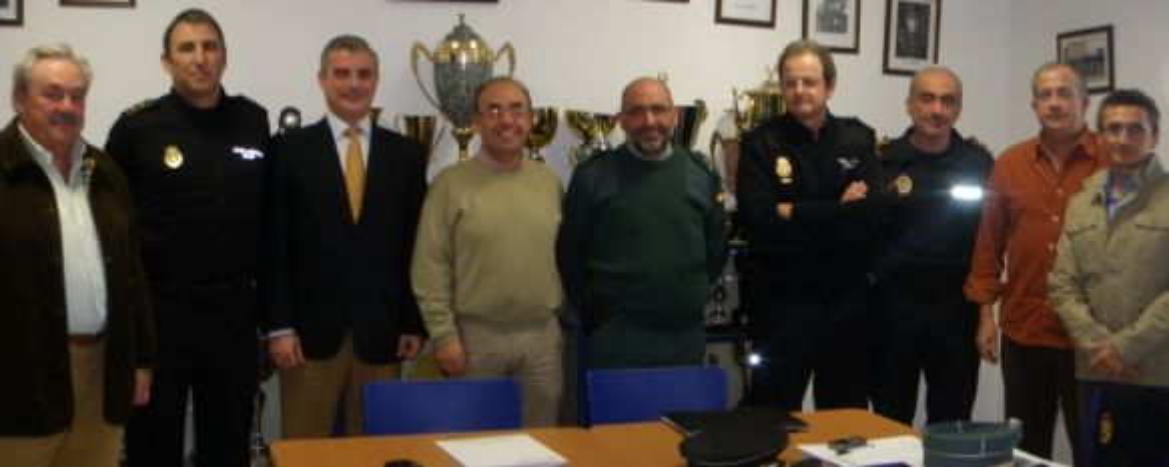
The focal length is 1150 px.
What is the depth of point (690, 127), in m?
4.523
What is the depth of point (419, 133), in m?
4.168
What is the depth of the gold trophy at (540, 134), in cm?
427.7
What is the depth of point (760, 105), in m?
4.609
